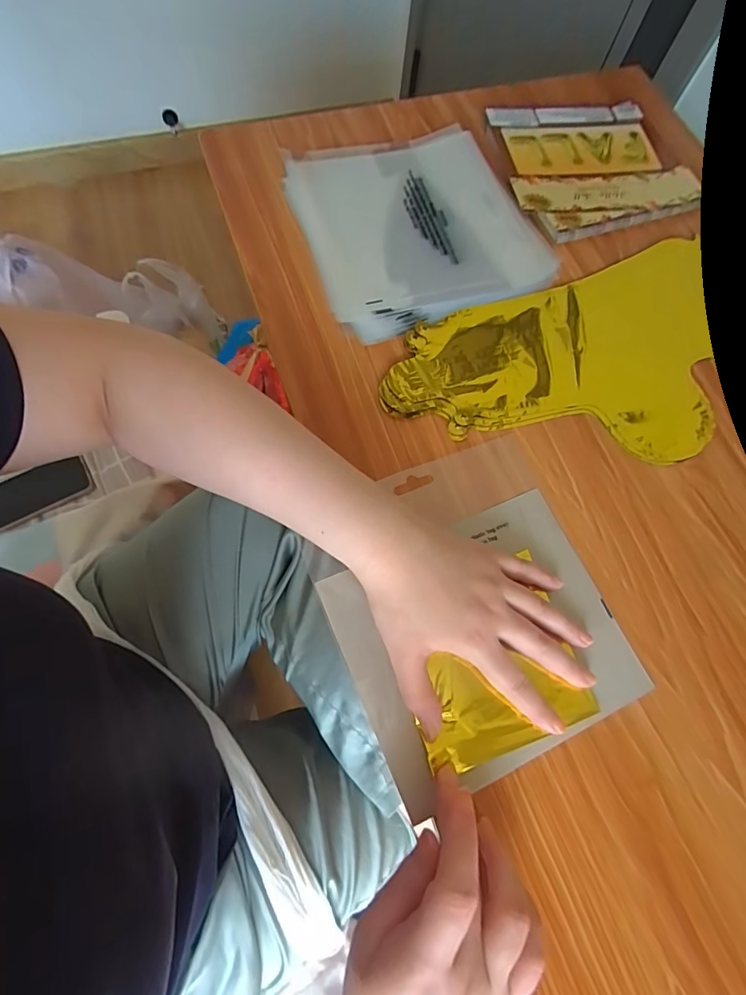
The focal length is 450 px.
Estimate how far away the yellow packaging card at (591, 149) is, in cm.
48.4
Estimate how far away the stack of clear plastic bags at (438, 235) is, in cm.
43.2
